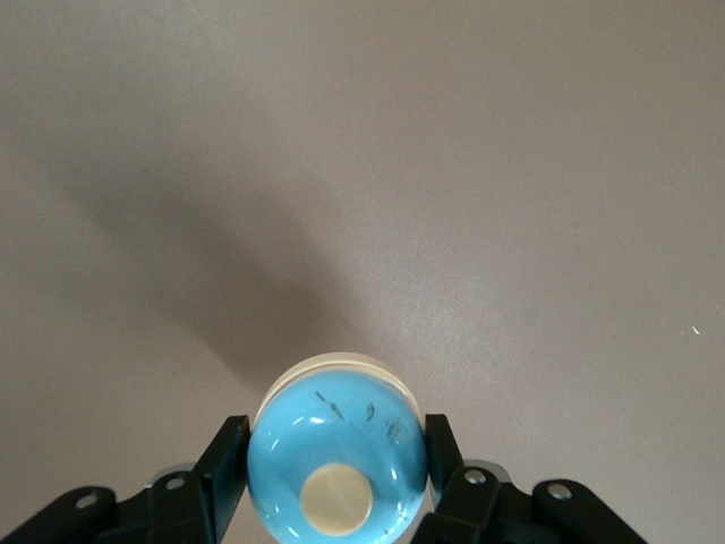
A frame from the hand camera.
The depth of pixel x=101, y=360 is 9.2 in.
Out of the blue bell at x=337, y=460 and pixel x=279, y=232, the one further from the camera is pixel x=279, y=232.
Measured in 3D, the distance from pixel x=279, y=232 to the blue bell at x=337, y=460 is 5.7 in.
